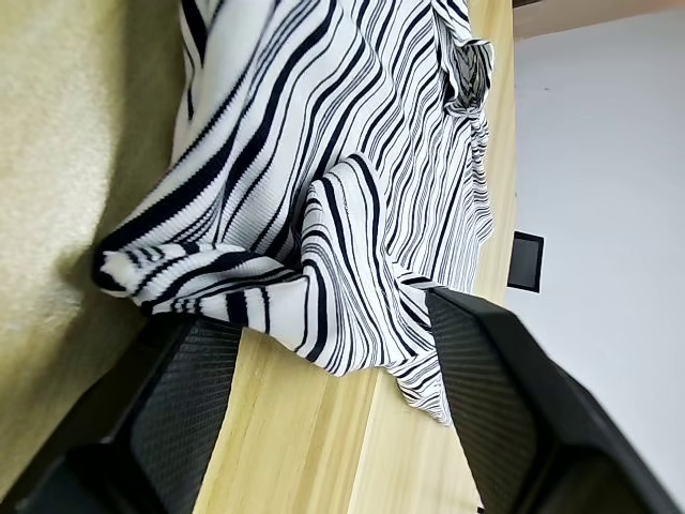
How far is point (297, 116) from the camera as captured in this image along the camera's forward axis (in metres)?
0.097

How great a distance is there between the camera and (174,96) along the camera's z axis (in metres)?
0.082

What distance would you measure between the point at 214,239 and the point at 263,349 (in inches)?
1.87

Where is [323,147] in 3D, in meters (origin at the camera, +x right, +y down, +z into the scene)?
(-0.006, -0.046, 0.113)

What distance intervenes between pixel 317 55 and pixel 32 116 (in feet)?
0.250

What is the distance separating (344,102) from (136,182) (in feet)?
0.262

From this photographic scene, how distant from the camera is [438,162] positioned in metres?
0.249

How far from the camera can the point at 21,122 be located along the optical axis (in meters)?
0.061

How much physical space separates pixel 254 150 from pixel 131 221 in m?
0.034

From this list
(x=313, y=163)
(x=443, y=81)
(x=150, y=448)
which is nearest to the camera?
(x=150, y=448)

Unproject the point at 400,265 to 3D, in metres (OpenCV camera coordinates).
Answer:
(0.039, -0.008, 0.206)

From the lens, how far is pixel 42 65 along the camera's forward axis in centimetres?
6.2

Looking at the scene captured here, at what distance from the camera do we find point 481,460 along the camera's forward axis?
2.83 inches

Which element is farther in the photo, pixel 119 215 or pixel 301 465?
pixel 301 465

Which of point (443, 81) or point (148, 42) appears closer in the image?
point (148, 42)

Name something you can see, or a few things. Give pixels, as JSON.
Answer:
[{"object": "dark plate", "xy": [524, 263]}]

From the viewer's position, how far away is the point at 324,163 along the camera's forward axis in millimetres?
115

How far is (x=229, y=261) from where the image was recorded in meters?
0.075
